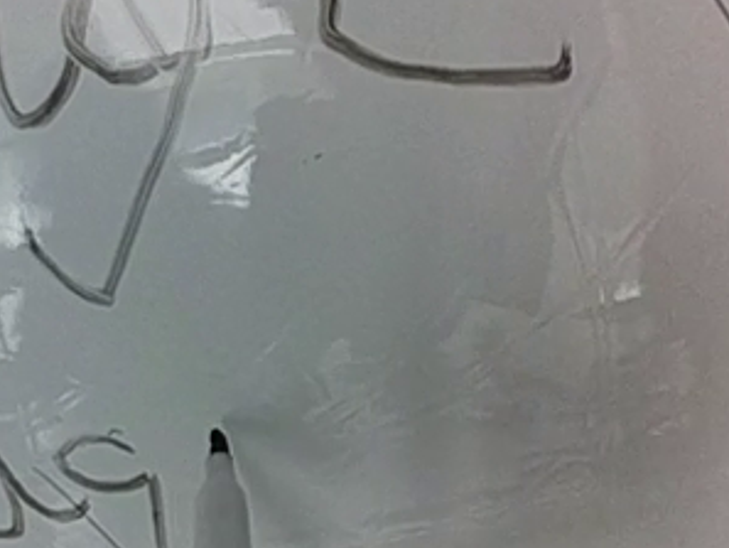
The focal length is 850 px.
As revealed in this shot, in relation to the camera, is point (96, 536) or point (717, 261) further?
point (96, 536)

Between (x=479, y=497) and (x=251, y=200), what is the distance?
0.065 m

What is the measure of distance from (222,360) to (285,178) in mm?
33

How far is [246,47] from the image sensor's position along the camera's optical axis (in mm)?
119

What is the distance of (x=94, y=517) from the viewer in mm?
152

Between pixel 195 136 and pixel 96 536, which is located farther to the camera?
pixel 96 536

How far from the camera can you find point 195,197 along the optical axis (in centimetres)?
12.8

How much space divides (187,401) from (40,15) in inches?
2.69

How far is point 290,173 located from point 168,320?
1.27 inches

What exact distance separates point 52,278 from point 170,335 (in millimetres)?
22

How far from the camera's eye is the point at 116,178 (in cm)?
12.7

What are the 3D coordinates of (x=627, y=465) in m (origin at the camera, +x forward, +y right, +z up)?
(0.142, 0.047, -0.033)

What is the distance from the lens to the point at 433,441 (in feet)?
0.465

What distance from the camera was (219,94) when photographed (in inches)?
4.79

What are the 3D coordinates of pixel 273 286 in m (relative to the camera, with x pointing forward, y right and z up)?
(0.133, -0.014, -0.002)

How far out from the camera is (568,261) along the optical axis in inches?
5.09

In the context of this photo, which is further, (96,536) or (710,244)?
(96,536)

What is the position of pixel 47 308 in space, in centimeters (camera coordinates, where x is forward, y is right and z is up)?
(13.6, -5.3, -0.5)

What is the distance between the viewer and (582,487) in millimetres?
144

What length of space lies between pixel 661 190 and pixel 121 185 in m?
0.083

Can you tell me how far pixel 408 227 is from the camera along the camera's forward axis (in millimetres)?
128
